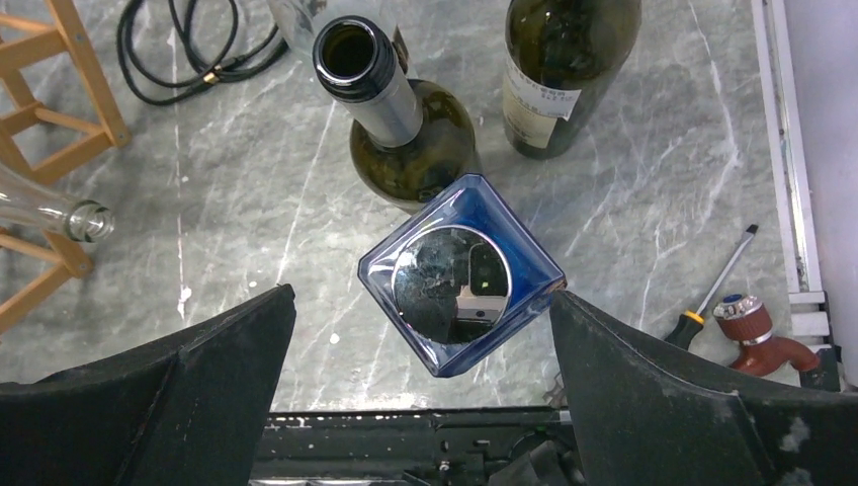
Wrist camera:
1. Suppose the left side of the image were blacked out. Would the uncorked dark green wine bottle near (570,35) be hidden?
No
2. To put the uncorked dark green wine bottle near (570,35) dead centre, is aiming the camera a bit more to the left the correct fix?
No
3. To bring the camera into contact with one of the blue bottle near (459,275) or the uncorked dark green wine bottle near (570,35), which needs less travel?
The blue bottle
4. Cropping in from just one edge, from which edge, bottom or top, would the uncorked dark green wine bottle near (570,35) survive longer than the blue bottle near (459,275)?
Bottom
